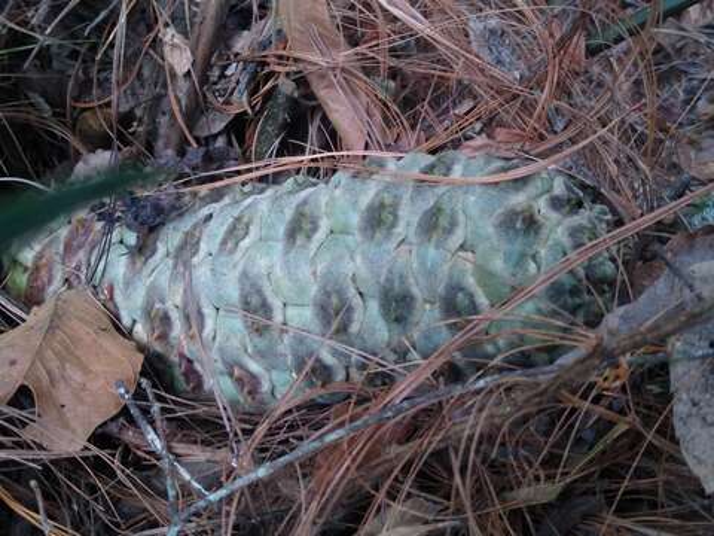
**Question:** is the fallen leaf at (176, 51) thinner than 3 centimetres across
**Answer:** Yep.

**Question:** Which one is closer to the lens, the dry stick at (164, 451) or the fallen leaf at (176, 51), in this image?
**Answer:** The dry stick.

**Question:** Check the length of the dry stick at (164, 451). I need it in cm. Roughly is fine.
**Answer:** 5 centimetres.

